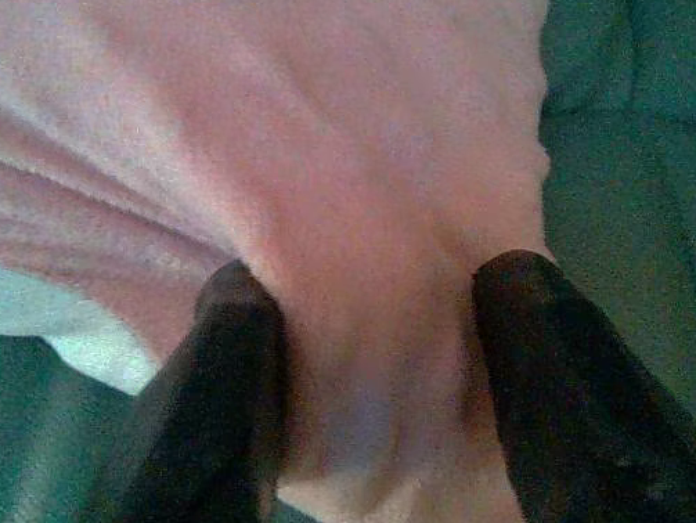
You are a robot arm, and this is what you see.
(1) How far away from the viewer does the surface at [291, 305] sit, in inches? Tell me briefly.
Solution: The camera is separated from the surface at [291, 305] by 3.1 inches.
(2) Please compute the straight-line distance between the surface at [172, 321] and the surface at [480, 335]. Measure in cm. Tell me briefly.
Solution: Measured in 3D, the distance from the surface at [172, 321] to the surface at [480, 335] is 5.5 centimetres.
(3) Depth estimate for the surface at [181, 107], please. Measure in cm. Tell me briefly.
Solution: Looking through the camera, the surface at [181, 107] is about 8.9 centimetres away.
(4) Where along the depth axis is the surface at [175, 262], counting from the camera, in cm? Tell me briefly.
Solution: The z-distance from the camera to the surface at [175, 262] is 9.9 centimetres.
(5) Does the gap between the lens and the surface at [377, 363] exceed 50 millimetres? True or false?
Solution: True
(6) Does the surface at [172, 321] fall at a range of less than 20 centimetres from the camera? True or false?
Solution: True
